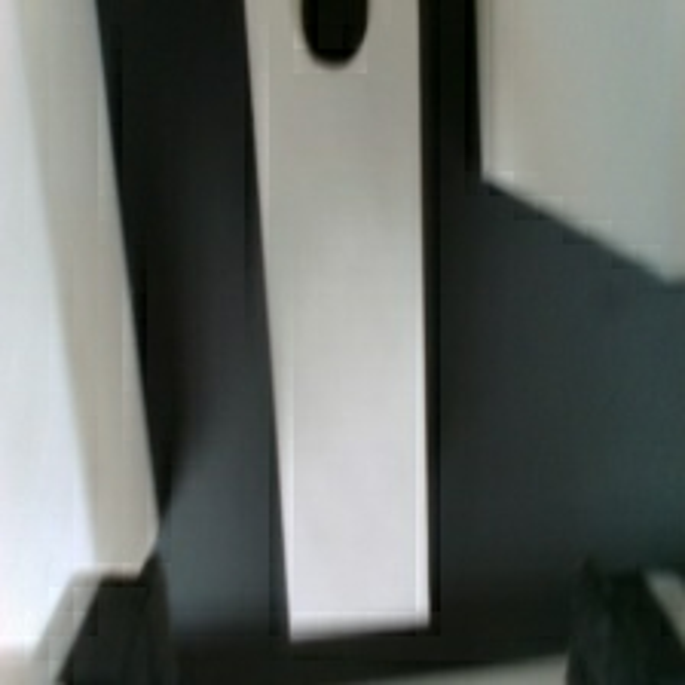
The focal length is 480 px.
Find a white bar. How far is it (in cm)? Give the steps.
Location: (337, 151)
Endpoints: (271, 320), (421, 309)
Span in the image = √((421 - 271)² + (320 - 309)²) = 150 px
Real span ≈ 2.9 cm
Depth = focal length · real span / span in the image = 480 · 2.9 / 150 = 9.3 cm
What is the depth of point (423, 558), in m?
0.10
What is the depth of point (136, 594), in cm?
7.5
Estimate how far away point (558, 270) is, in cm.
12.3
